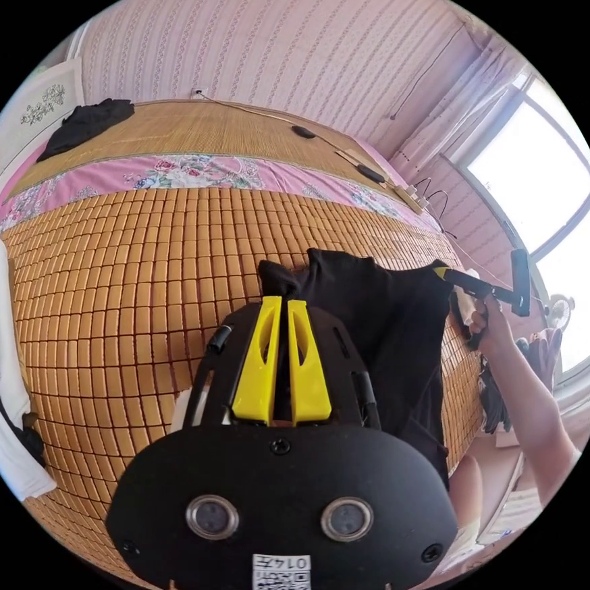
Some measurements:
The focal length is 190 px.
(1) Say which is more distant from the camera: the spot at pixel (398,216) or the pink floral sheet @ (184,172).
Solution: spot at pixel (398,216)
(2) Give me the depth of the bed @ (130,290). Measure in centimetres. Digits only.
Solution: 22.1
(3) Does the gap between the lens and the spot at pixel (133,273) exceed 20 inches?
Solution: no
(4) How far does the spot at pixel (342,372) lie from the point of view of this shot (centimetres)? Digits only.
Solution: 7.4
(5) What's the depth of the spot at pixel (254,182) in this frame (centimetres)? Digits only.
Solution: 43.9
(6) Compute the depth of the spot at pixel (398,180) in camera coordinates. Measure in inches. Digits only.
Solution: 41.2
